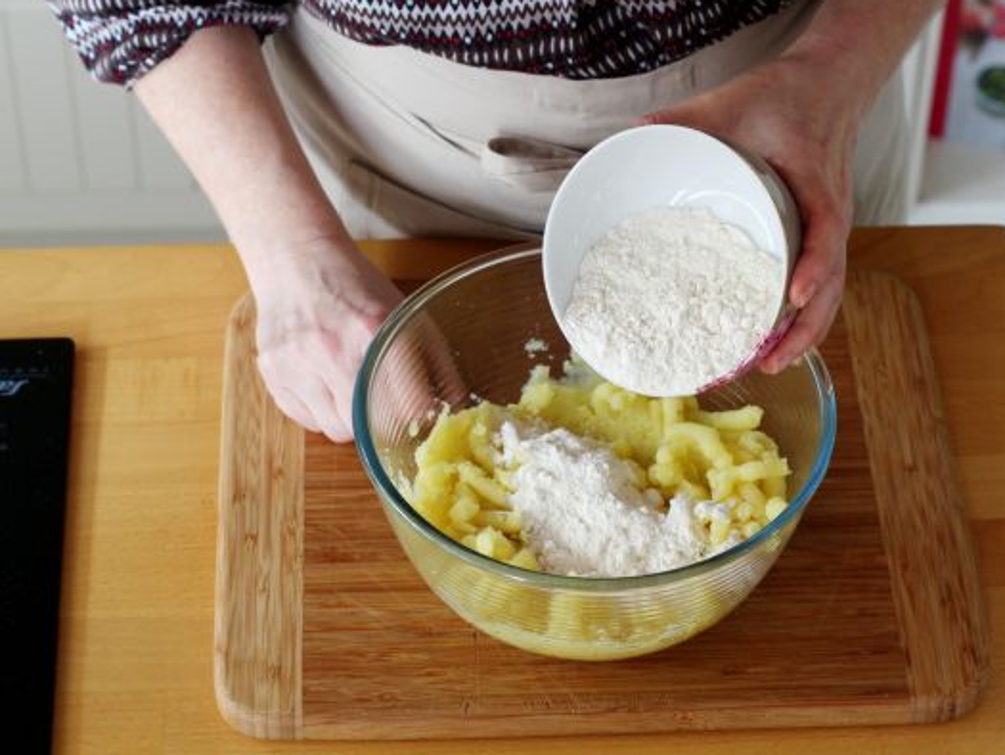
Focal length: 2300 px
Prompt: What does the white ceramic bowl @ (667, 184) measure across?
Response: 0.12m.

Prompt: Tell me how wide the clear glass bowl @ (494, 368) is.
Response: 0.22m.

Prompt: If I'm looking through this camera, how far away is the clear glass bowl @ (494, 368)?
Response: 1.21m.

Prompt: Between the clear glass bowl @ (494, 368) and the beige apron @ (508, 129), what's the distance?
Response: 0.14m.

